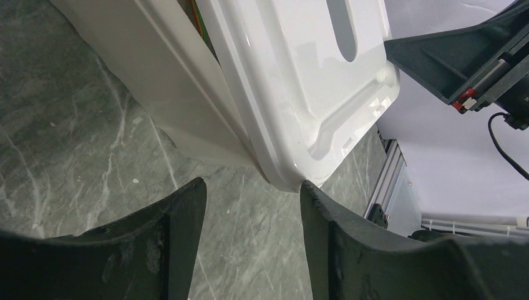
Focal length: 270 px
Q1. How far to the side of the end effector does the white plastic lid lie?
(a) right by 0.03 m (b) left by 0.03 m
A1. (a)

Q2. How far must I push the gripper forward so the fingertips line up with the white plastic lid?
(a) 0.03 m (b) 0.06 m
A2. (b)

